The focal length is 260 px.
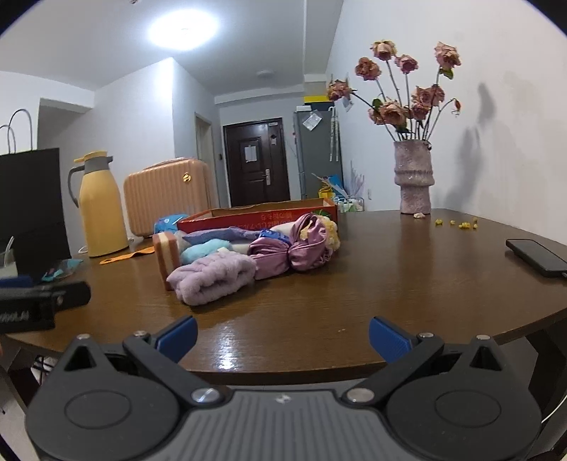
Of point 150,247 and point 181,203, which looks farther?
point 181,203

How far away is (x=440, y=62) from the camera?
478 mm

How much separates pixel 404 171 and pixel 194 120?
355.1cm

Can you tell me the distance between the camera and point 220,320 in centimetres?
25.4

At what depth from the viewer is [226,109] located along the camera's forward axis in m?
4.593

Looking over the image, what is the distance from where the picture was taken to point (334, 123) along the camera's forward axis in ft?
9.943

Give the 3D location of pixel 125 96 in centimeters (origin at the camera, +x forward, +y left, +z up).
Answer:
(254.2, 209.5, 211.6)

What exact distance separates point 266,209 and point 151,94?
10.148ft

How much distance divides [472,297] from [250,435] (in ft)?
0.923

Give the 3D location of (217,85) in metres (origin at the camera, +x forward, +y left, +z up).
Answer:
(3.769, 1.158, 2.950)

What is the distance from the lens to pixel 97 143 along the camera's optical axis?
270.7 centimetres

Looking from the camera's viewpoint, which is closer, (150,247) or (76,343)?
(76,343)

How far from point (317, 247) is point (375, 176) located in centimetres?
175.4

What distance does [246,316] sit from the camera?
25.7 centimetres

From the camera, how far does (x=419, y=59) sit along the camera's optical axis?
79.0cm

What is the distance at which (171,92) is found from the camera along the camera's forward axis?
2.563 metres

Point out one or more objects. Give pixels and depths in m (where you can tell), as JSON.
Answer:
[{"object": "shallow red cardboard box", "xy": [262, 217], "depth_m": 0.503}, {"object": "upright brown sponge", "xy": [166, 250], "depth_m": 0.328}, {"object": "lilac fluffy roll", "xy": [213, 278], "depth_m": 0.281}, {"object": "vase", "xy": [415, 177], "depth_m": 0.723}, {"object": "phone", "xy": [537, 257]}]

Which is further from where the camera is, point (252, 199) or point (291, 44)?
point (252, 199)
